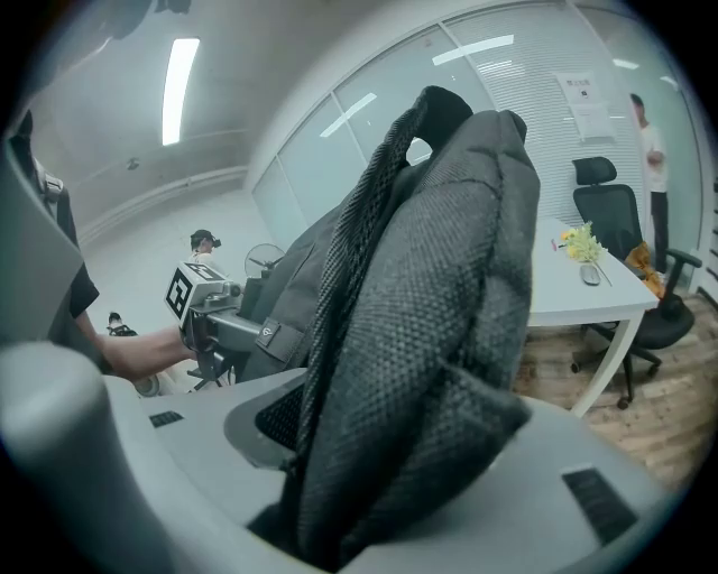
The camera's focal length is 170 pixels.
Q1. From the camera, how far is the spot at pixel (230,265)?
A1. Around 234 centimetres.

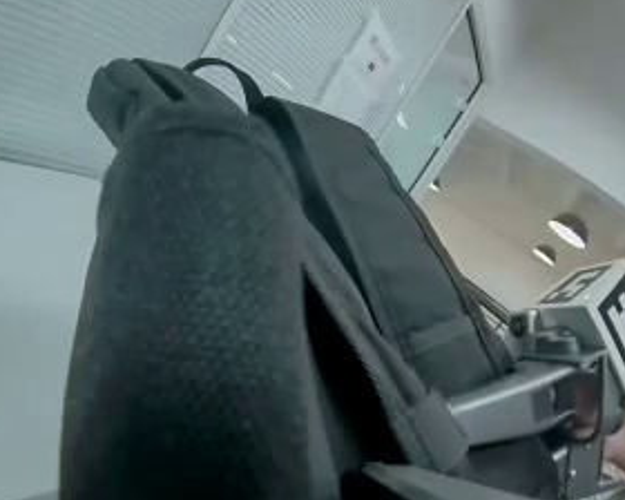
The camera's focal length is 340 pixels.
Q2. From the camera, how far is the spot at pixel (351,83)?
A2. Around 141 centimetres.

